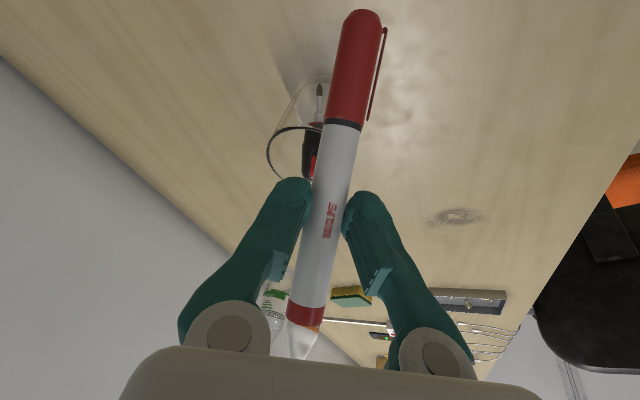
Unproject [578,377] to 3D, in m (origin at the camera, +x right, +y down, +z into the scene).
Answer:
(1.732, 1.189, 1.852)

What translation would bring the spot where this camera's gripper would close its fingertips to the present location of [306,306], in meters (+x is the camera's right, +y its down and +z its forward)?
(-0.009, 0.043, -0.006)

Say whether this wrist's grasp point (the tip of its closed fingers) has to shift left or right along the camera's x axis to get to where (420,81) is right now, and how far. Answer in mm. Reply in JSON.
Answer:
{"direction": "right", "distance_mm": 94}

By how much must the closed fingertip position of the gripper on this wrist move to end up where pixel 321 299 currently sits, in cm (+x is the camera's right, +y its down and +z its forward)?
(-0.2, 4.0, -0.4)

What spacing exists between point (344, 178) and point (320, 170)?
0.011m

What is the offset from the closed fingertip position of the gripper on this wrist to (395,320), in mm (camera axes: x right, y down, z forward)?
(20, 35, -37)

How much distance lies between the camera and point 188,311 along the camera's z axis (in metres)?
0.064

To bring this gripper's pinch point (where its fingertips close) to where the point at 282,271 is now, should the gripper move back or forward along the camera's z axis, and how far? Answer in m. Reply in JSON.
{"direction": "back", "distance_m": 0.031}

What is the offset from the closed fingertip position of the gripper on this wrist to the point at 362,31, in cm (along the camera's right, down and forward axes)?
(1.4, -7.1, -1.0)

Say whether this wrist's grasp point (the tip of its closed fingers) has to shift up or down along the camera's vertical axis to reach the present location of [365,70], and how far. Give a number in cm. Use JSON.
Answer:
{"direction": "up", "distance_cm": 5.6}

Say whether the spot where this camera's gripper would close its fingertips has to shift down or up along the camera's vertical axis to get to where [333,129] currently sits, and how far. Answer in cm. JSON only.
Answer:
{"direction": "up", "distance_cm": 3.2}

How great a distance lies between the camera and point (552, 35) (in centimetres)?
22.1

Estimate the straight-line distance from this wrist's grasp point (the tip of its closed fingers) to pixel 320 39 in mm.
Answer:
199

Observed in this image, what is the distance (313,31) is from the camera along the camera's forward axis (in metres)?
0.250

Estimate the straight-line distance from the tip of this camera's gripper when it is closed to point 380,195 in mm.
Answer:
302

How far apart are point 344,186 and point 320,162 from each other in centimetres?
1.4

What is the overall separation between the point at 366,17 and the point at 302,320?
0.128m

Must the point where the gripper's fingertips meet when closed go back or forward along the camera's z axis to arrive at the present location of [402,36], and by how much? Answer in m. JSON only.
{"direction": "forward", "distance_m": 0.117}

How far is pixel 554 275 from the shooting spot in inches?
26.91

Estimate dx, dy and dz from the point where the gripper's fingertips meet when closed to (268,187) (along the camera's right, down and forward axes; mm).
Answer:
(-86, -22, 323)
